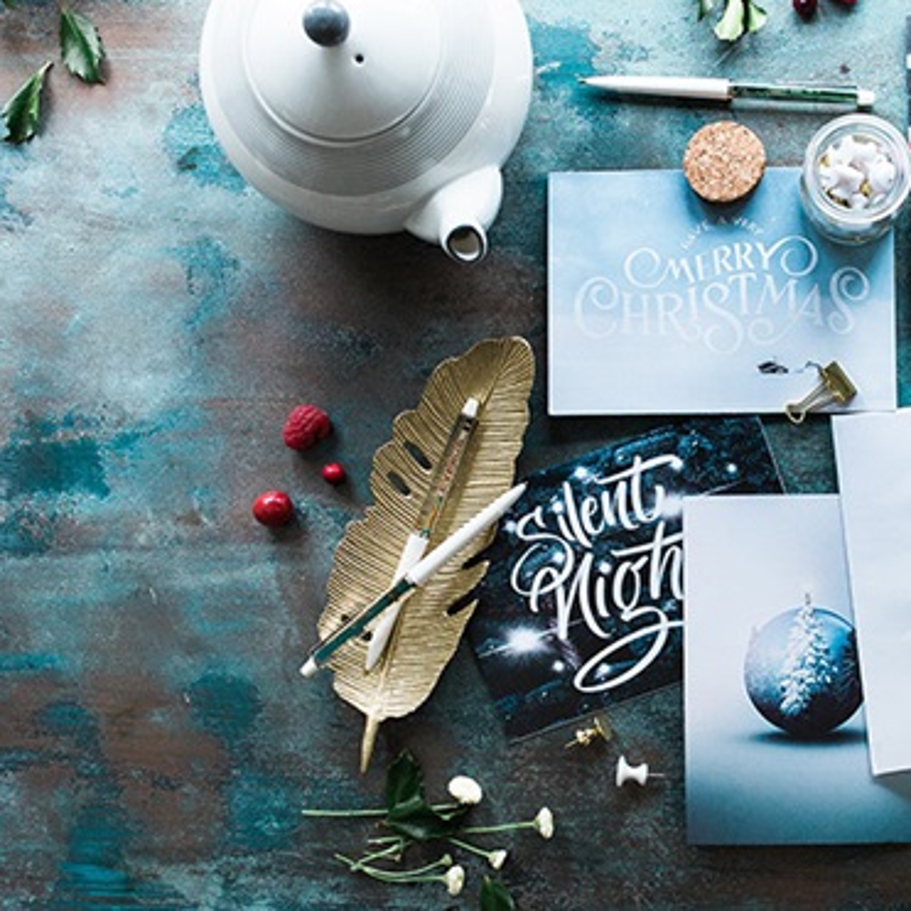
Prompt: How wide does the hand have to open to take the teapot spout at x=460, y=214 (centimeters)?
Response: Close to 4 cm.

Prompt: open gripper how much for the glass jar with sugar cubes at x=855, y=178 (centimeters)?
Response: That'd be about 5 cm.

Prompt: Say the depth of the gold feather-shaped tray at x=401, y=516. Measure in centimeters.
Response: Approximately 94 cm.

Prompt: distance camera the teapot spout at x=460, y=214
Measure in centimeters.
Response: Approximately 85 cm.

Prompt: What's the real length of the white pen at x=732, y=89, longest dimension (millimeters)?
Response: Approximately 127 mm.

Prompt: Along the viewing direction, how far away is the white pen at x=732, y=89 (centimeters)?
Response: Roughly 94 cm.

